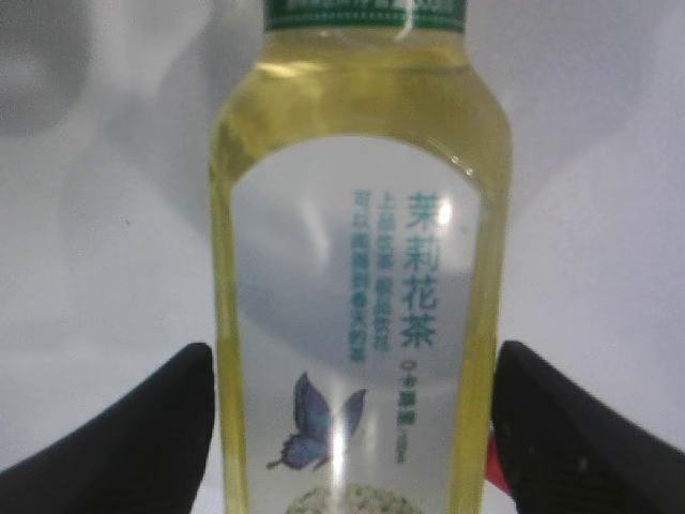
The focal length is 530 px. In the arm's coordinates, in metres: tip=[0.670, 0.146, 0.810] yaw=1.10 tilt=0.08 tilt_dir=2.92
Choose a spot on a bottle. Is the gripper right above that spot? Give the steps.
Bottle: at (360, 165)
Where the gripper would land: (353, 378)
Offset right in the picture ≈ 0.001 m
Offset up in the picture ≈ 0.052 m
Picture right, in the arm's axes = (cos(yaw), sin(yaw)) = (cos(1.10), sin(1.10)) = (0.454, 0.891)
Picture up, in the arm's axes = (-sin(yaw), cos(yaw)) = (-0.891, 0.454)
Move = offset right * picture right + offset up * picture up = 0.001 * (0.454, 0.891) + 0.052 * (-0.891, 0.454) = (-0.046, 0.024) m
New position = tip + move = (0.670, 0.146) + (-0.046, 0.024) = (0.624, 0.170) m
Distance to move = sqrt((-0.046)^2 + 0.024^2) = 0.052 m
Lined up (within 0.02 m)? 0.052 >= 0.02, so no
